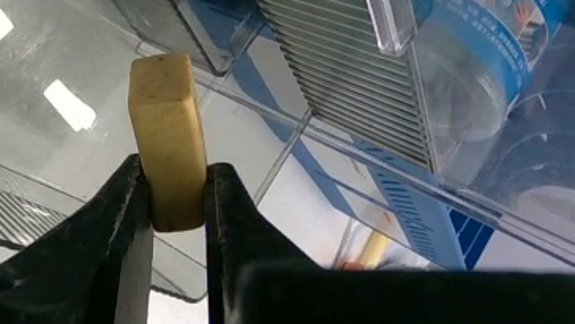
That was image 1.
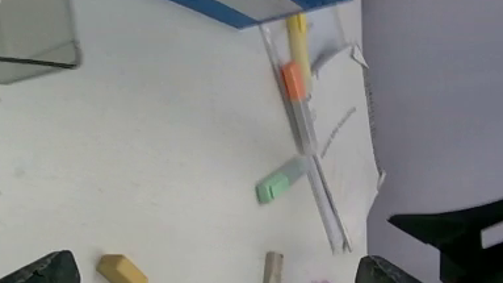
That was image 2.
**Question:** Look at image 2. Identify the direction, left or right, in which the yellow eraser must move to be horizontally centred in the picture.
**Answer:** right

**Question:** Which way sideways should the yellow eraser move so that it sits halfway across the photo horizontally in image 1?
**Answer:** right

